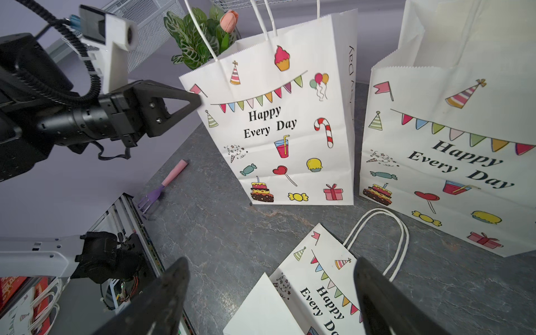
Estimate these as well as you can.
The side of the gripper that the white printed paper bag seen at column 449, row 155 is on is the right.
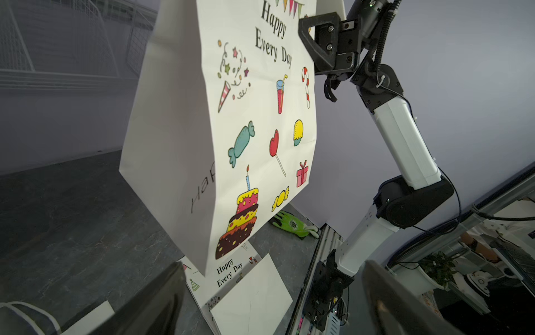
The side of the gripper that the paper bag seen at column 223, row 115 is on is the left.
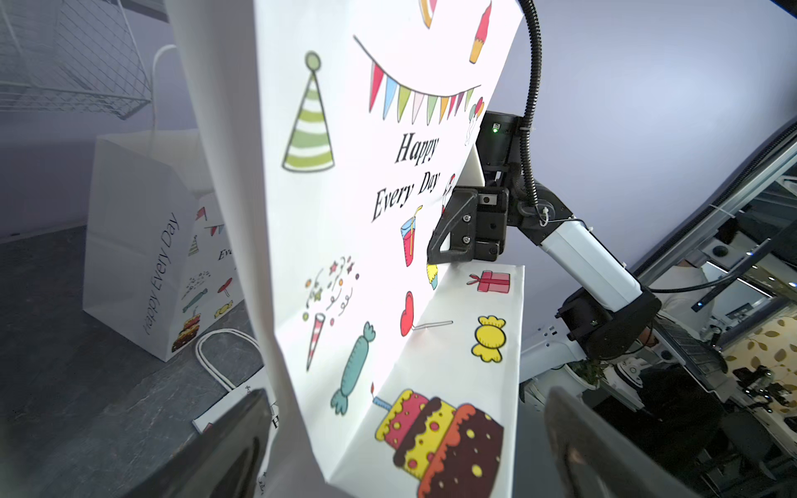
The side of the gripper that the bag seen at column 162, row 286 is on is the left.
